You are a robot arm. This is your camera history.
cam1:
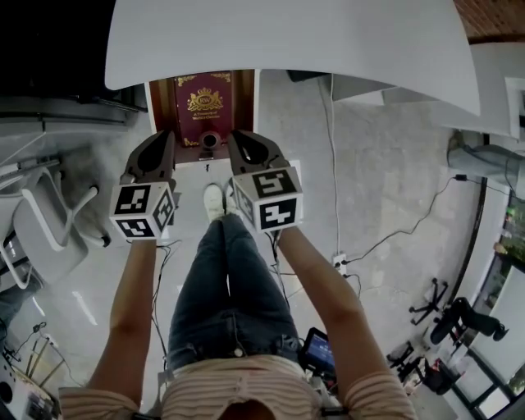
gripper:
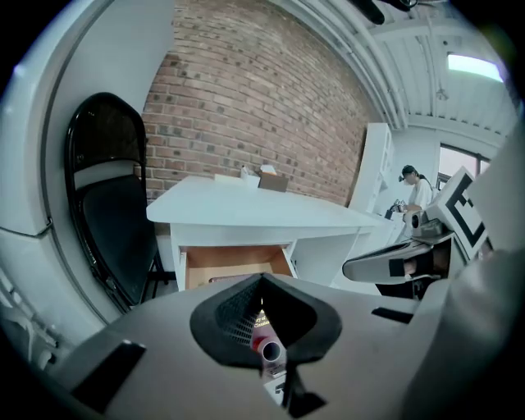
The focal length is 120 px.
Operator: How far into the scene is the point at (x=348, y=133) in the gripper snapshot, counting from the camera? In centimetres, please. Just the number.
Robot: 109.9
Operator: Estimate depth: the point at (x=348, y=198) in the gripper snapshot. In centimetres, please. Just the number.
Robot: 152.3
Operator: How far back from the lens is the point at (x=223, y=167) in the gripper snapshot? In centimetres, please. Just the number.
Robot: 70.3
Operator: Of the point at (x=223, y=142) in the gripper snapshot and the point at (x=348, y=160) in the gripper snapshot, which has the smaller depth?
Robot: point at (x=223, y=142) in the gripper snapshot
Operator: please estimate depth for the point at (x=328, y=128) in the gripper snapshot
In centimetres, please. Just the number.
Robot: 95.7
